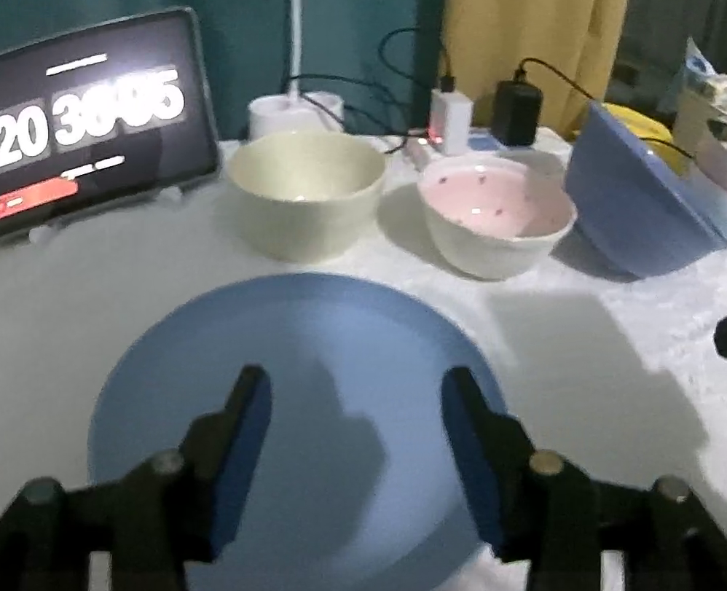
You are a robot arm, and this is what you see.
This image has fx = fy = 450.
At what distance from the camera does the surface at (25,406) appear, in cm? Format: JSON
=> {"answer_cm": 22.1}
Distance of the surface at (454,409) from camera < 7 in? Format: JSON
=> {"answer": true}
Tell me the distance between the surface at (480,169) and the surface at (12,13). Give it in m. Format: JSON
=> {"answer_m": 0.524}
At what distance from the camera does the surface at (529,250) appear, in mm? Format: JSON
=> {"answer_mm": 286}
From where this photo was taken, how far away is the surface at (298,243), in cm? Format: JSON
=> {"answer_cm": 31.4}
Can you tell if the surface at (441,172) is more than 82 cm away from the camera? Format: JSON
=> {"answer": false}
